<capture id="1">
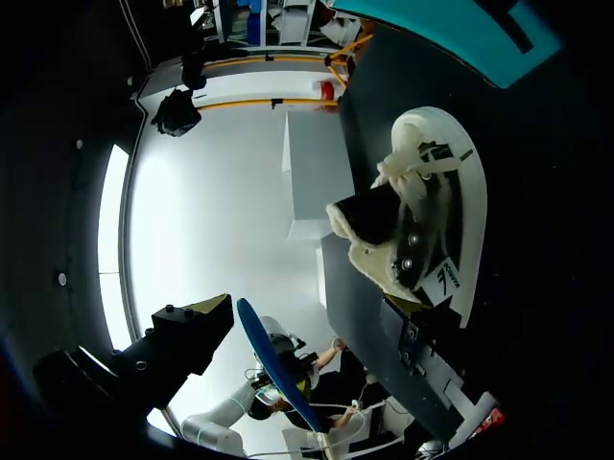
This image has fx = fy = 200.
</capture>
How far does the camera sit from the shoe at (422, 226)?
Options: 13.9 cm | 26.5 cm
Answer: 13.9 cm
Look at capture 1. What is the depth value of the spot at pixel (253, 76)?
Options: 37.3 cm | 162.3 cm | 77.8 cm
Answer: 162.3 cm
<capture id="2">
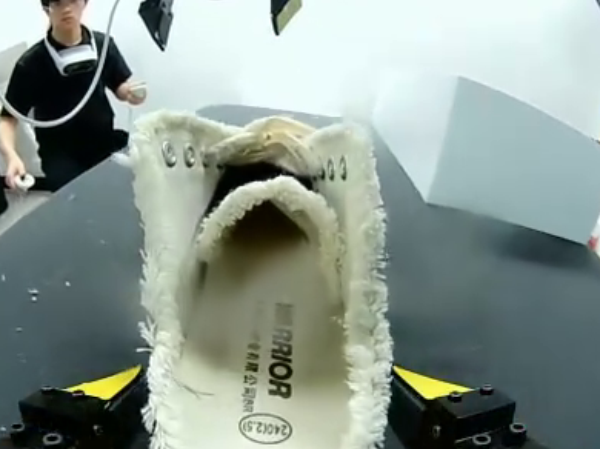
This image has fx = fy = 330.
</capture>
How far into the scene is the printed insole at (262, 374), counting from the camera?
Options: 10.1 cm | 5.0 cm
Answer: 10.1 cm
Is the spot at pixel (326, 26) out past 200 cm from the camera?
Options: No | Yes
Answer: No
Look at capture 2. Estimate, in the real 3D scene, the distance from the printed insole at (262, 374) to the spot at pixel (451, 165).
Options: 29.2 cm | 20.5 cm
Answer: 29.2 cm
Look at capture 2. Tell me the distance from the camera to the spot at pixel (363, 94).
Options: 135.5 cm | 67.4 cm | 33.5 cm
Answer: 135.5 cm
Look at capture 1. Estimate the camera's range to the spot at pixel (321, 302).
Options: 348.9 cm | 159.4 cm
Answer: 159.4 cm
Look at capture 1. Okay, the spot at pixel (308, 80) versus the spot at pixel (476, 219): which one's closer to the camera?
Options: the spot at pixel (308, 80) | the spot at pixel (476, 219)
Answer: the spot at pixel (476, 219)
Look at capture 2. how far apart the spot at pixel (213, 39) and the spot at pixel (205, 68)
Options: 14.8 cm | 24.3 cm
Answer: 14.8 cm
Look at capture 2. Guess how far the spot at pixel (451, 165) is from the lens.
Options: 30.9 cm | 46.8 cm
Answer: 30.9 cm
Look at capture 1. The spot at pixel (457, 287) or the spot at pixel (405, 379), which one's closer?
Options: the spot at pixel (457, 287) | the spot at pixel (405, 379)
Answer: the spot at pixel (457, 287)
